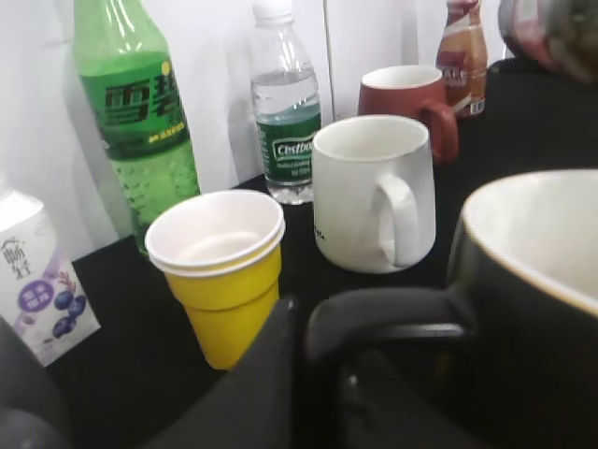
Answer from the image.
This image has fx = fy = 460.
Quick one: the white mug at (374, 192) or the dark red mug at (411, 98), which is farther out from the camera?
dark red mug
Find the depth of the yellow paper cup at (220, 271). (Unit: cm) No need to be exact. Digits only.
20
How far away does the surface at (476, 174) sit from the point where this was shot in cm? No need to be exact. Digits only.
40
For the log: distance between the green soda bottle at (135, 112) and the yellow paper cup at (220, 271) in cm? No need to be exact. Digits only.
13
